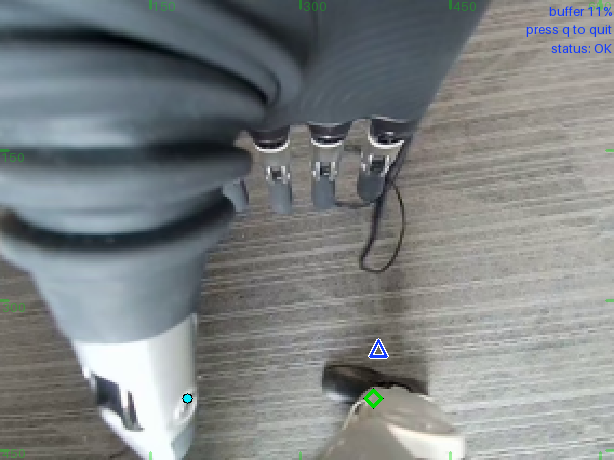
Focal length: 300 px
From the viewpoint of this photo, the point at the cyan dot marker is 74 mm away.
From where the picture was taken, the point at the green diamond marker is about 483 mm away.
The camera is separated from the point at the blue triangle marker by 577 mm.
